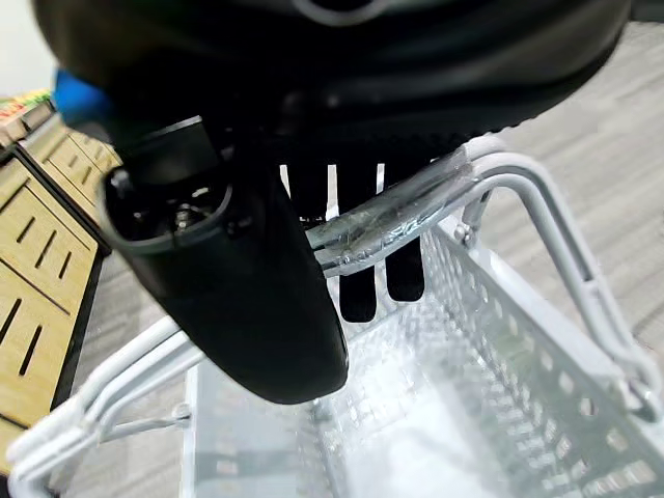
1. How far would I have to move to get from the surface at <39, 291> to the surface at <226, 388> in a straight line?
roughly 119.9 cm
2. Tell me the distance from the camera to the surface at <39, 291>.
Roughly 107.5 cm from the viewpoint.
3. In terms of depth, which comes first from the camera: the surface at <480, 409> or the surface at <390, 364>?
The surface at <480, 409>.
4. State how much farther from the camera the surface at <44, 363> is than the surface at <210, 408>.
Looks like 69.6 cm.
5. what depth is the surface at <226, 388> at
Somewhere near 28.9 cm.
6. the depth at the surface at <606, 236>?
81.1 cm from the camera.
7. Please give distance of the surface at <606, 236> from the surface at <480, 409>.
~79.0 cm
